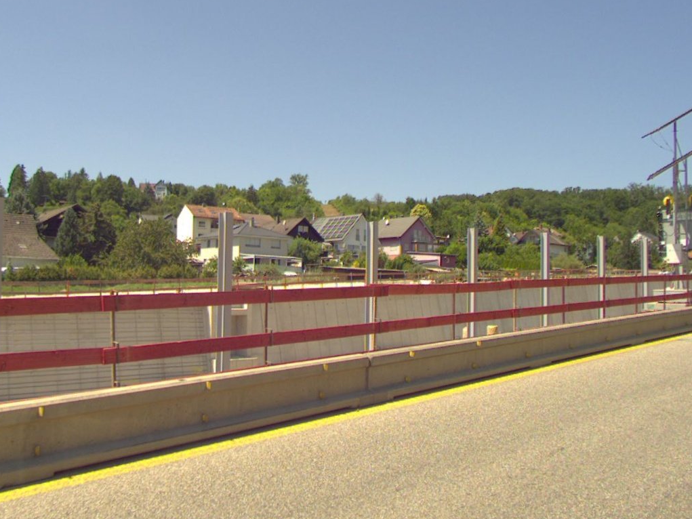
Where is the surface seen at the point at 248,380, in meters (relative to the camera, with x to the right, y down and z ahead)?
(-6.05, 7.11, 40.68)

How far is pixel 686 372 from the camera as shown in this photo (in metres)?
9.83

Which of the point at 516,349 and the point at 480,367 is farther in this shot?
the point at 516,349

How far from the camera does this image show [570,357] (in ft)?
36.7

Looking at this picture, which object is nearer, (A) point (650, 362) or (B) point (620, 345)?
(A) point (650, 362)

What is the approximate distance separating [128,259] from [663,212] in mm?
57714

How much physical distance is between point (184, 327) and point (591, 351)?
1189 inches

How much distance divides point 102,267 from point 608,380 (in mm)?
71776

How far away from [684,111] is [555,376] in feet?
59.3

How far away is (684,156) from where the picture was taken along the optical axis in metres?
23.2

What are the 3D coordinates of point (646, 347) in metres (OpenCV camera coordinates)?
(4.97, 1.44, 12.58)

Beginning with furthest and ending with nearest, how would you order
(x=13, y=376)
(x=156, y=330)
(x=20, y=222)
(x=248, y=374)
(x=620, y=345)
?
1. (x=20, y=222)
2. (x=248, y=374)
3. (x=156, y=330)
4. (x=13, y=376)
5. (x=620, y=345)

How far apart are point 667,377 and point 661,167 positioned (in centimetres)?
1558

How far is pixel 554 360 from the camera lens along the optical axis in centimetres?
1054

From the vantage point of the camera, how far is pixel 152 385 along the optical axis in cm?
3575

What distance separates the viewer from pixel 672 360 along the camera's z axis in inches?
441

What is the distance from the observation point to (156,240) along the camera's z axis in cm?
7375

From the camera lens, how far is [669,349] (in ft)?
40.8

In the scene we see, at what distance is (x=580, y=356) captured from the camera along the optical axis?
36.7 ft

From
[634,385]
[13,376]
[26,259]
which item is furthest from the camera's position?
[26,259]

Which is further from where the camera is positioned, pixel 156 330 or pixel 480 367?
pixel 156 330

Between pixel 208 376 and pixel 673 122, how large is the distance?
2636 cm

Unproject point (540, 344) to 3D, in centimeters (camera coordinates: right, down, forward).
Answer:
(273, 119, 1048)
